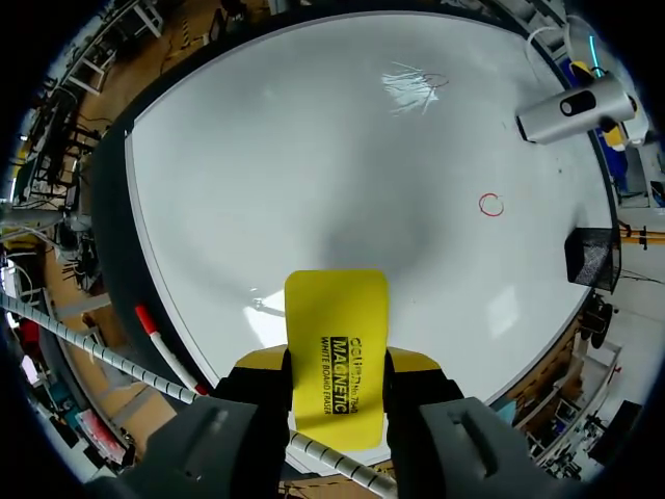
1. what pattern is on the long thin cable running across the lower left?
black and white spiral stripes
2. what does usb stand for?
universal serial bus
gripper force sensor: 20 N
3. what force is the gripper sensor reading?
the gripper force sensor reads 20 N.
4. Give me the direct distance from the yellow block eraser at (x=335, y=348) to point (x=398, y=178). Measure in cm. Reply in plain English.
Approximately 15.1 centimeters.
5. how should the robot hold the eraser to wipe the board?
grip it firmly by the sides and keep its wiping face flat on the board.
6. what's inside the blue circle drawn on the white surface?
the circle drawn there is actually red, not blue, and it's just empty inside.
